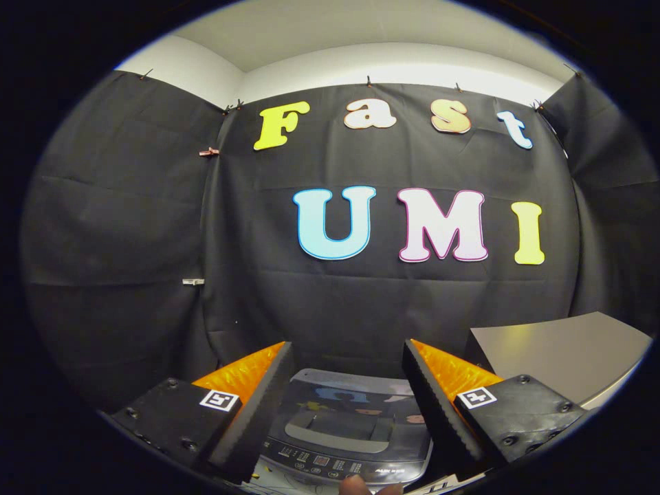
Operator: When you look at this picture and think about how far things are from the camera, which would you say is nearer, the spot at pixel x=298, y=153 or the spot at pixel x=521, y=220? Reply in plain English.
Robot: The nearer to the camera, of the spot at pixel x=298, y=153 and the spot at pixel x=521, y=220, is the spot at pixel x=521, y=220.
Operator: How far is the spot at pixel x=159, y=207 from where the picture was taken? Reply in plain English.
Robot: The spot at pixel x=159, y=207 is at a depth of 655 mm.
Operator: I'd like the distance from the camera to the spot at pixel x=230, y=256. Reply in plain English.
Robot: The camera's distance to the spot at pixel x=230, y=256 comes out to 790 mm.
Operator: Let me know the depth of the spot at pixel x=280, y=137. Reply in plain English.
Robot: The picture puts the spot at pixel x=280, y=137 at a depth of 750 mm.
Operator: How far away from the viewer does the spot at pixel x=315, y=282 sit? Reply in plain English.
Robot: From the viewpoint of this photo, the spot at pixel x=315, y=282 is 641 mm away.
